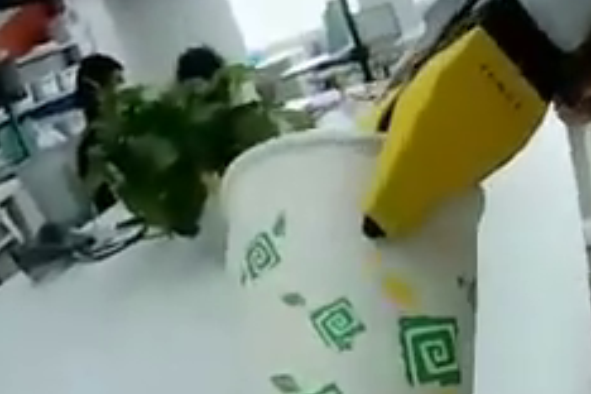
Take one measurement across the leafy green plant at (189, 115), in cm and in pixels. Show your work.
Physical span ~ 29.8 cm
Edge pixels: (115, 196), (237, 64)
Apparent span = sqrt((237 - 115)**2 + (196 - 64)**2) = 180 px
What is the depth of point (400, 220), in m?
0.110
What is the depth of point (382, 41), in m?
4.234
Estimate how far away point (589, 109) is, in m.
0.202
